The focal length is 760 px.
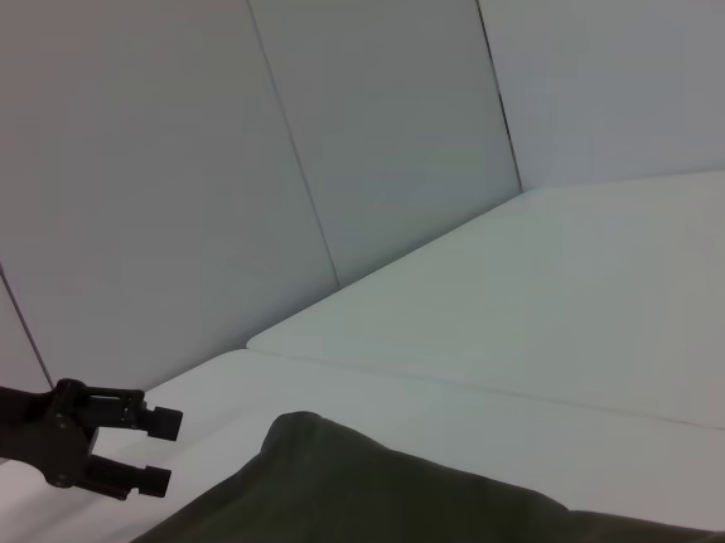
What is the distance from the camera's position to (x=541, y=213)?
1104mm

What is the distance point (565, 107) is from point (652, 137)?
0.14 metres

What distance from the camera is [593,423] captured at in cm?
50.7

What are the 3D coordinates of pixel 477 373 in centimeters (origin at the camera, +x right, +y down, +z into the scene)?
(9.7, 8.6, 64.1)

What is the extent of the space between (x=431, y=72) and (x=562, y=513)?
84.6 centimetres

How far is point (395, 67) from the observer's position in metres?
1.11

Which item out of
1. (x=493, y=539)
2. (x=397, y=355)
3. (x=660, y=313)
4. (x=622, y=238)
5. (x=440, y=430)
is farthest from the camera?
(x=622, y=238)

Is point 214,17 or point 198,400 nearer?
point 198,400

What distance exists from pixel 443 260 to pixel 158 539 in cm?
59.3

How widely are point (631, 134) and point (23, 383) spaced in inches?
33.52

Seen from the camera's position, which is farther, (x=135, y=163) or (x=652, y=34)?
(x=652, y=34)

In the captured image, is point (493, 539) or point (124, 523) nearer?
point (493, 539)

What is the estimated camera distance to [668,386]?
0.53m

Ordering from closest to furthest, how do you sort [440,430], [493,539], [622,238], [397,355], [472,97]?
1. [493,539]
2. [440,430]
3. [397,355]
4. [622,238]
5. [472,97]

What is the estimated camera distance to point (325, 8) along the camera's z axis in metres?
1.03

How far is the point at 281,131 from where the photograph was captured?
0.99 metres

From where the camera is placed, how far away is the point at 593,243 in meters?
0.89

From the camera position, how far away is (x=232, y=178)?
3.133 feet

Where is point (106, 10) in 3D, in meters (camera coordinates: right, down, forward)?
(-0.281, -0.287, 0.853)

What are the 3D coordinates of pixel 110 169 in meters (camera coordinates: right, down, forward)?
(-0.281, -0.114, 0.862)

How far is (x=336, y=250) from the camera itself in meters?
1.06

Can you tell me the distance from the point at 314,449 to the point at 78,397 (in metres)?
0.18

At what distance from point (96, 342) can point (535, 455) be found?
551 mm
